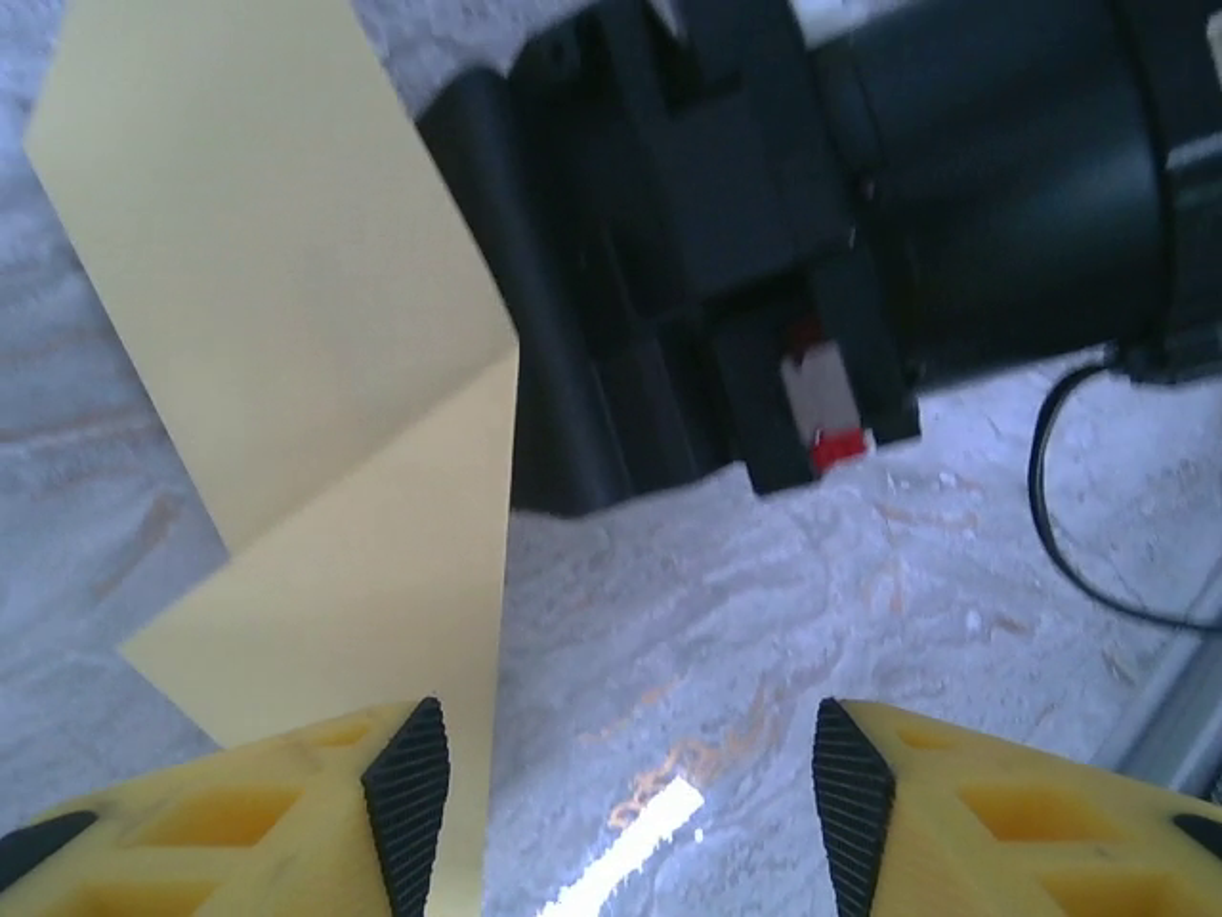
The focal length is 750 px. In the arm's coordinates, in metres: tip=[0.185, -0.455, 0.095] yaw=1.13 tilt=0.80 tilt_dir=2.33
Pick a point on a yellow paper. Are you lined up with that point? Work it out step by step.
Yellow paper: at (319, 220)
Where the gripper would land, going straight down: (505, 714)
Error right in the picture ≈ -0.044 m
Error up in the picture ≈ 0.071 m
Picture right, in the arm's axes = (cos(yaw), sin(yaw)) = (cos(1.13), sin(1.13)) = (0.427, 0.904)
Picture up, in the arm's axes = (-sin(yaw), cos(yaw)) = (-0.904, 0.427)
Move = error right * picture right + error up * picture up = -0.044 * (0.427, 0.904) + 0.071 * (-0.904, 0.427) = (-0.083, -0.009) m
Goal = tip + move = (0.185, -0.455) + (-0.083, -0.009) = (0.102, -0.464) m
Length of the move = sqrt((-0.083)^2 + (-0.009)^2) = 0.083 m
Lined up (within 0.02 m)? 0.083 >= 0.02, so no
